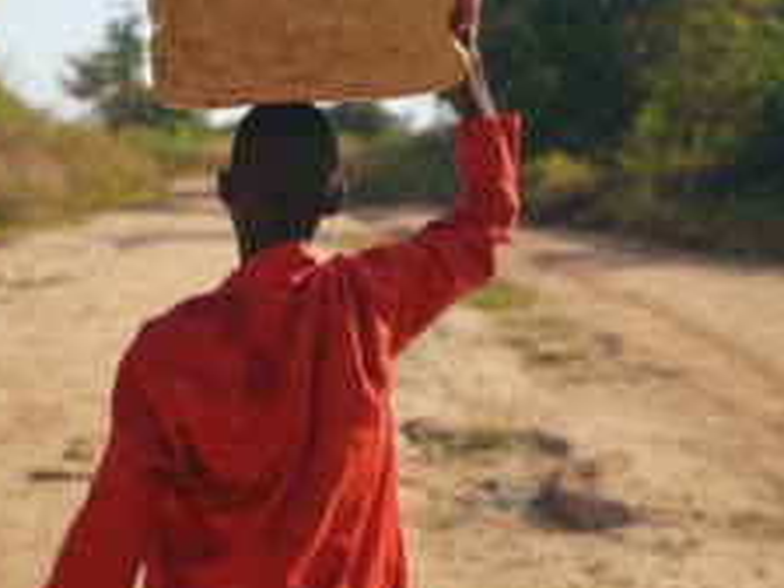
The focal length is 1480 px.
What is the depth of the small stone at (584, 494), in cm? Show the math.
Endpoints: (529, 506), (632, 506)
Real size: about 35.5 cm
Size in the image = 632 - 529 = 103 px
Depth = focal length * real size / size in the image = 1480 * 35.5 / 103 = 510.1 cm
